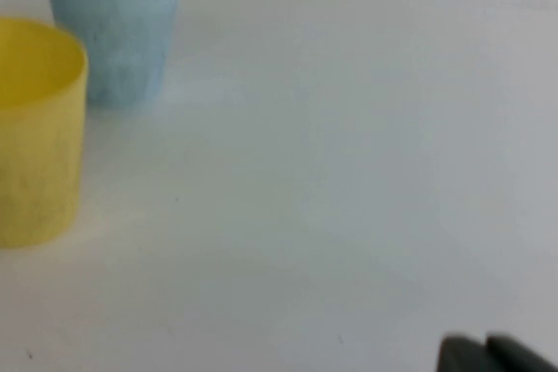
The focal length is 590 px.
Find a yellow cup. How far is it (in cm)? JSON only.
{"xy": [8, 131], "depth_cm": 22.9}
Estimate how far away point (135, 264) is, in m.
0.295
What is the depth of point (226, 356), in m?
0.265
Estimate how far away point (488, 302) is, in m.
0.307
